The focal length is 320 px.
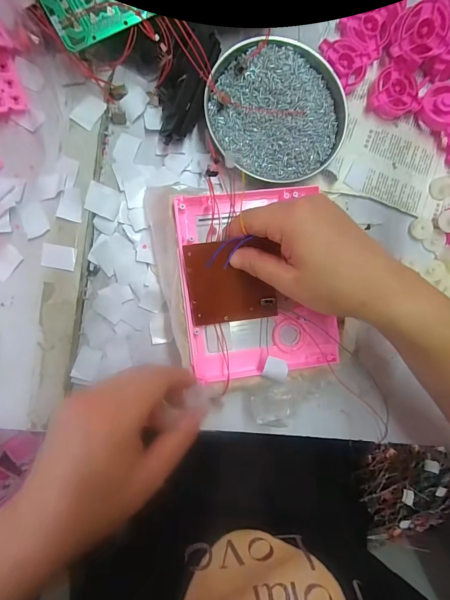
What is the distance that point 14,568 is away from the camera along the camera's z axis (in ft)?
0.572

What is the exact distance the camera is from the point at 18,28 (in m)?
0.280

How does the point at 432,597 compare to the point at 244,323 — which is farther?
the point at 432,597

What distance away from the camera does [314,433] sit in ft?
1.083

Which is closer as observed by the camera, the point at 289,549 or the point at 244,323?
the point at 289,549

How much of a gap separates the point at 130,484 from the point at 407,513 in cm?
69.1

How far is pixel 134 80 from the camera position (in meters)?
0.301

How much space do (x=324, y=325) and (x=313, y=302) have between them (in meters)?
0.093

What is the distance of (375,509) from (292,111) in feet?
2.392

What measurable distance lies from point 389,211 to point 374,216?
17mm

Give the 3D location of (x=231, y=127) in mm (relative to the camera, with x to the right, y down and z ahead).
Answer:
(7, -167, 308)

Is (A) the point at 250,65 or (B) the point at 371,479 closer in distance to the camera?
(A) the point at 250,65

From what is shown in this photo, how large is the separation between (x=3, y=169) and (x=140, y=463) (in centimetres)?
27.4

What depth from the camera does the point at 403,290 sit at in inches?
7.86

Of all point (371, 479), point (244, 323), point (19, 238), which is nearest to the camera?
point (19, 238)

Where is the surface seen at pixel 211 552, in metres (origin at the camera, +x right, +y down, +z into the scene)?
(-0.010, 0.178, 0.225)

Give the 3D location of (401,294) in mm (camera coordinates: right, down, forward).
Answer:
(110, -3, 198)

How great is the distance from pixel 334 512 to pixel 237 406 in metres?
0.186

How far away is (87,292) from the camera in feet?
0.999

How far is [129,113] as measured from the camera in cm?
30.5

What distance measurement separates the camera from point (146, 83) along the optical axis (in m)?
0.304

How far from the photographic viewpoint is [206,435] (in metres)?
0.424

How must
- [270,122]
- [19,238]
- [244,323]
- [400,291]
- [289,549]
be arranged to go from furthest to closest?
[244,323] → [270,122] → [19,238] → [289,549] → [400,291]
